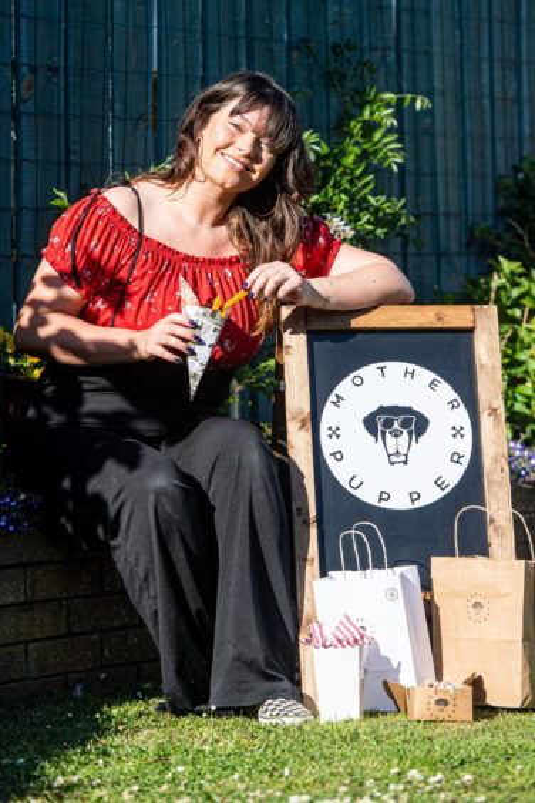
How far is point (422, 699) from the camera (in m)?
5.545
